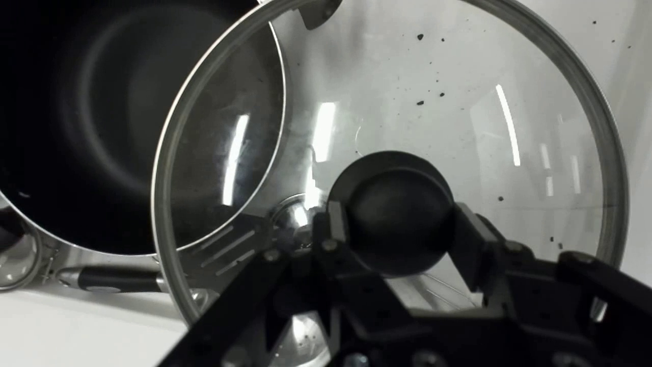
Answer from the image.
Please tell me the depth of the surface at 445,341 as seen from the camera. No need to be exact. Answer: The camera is 9cm from the surface at 445,341.
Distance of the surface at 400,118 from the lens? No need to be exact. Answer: Around 37cm.
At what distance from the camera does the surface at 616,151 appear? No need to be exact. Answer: Its depth is about 19cm.
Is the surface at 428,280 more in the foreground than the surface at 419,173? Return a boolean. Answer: False
